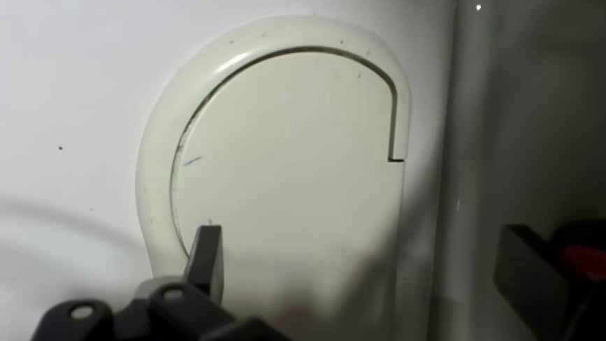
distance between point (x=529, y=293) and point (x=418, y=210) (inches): 5.4
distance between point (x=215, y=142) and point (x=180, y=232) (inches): 1.7
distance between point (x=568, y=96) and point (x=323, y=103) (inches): 6.5
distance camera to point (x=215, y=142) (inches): 8.9
